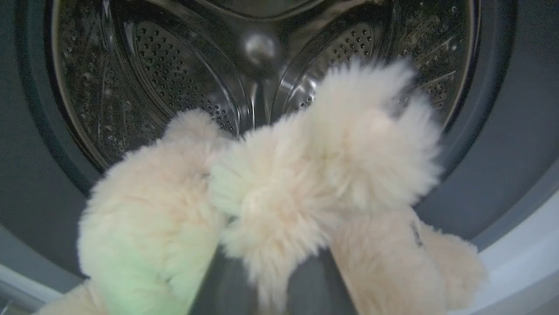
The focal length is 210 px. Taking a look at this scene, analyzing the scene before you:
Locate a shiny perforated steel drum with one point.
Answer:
(174, 78)

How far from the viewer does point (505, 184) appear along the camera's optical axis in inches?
5.52

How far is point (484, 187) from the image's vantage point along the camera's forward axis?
15.5cm

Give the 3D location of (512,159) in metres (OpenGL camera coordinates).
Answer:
(0.161, -0.005, -0.136)

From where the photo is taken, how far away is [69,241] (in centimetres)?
12.2

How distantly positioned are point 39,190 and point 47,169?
1.4cm

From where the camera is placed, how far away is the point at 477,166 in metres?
0.162

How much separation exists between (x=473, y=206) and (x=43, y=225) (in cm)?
28.6

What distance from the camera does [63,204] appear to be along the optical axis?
0.125m

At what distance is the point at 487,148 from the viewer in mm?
153

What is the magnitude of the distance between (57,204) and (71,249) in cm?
2.8

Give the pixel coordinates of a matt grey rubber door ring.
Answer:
(502,153)

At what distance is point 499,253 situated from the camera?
0.508ft

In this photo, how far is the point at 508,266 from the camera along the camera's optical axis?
6.65 inches

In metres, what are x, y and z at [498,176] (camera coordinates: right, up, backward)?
(0.159, -0.017, -0.145)
